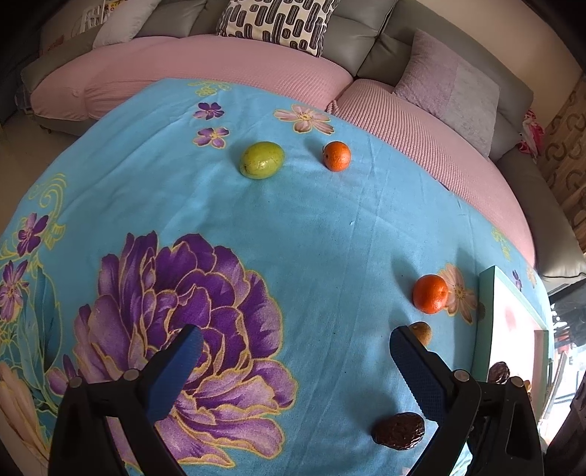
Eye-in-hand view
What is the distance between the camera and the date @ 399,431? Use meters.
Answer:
0.112 m
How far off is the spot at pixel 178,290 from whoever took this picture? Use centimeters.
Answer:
14.7 cm
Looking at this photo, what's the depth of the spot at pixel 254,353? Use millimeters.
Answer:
141 mm
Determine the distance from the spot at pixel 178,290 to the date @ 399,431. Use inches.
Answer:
7.8 in
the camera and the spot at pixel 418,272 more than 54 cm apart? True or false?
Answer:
false
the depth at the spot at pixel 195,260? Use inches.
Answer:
6.4 in
